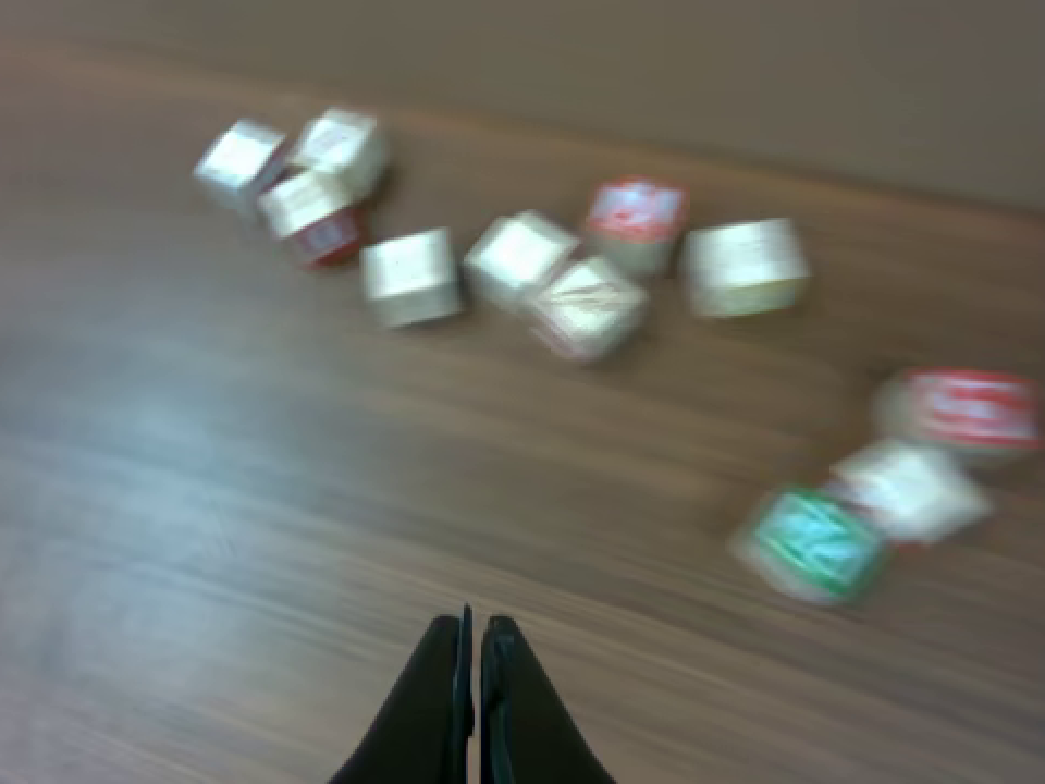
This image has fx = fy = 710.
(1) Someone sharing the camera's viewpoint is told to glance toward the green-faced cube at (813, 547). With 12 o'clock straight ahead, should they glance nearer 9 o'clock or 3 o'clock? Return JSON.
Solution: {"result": "3 o'clock"}
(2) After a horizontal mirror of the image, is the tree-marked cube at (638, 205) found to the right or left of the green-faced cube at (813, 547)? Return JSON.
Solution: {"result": "right"}
